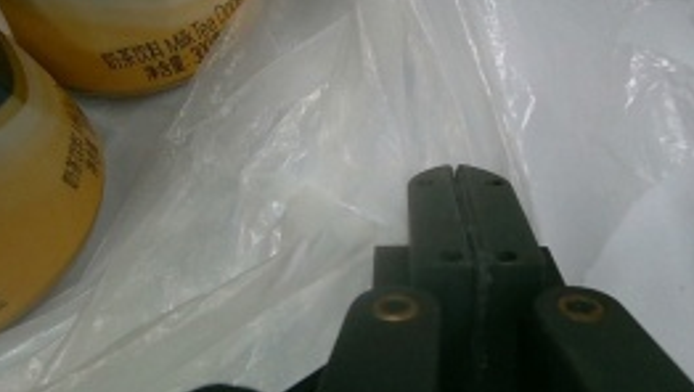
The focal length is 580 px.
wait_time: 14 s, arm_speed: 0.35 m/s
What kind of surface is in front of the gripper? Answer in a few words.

White surface with clear plastic

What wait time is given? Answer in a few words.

14 s

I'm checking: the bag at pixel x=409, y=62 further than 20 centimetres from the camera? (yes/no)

no

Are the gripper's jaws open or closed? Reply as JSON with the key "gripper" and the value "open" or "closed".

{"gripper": "closed"}

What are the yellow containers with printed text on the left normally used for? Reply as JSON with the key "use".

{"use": "holding a drink"}

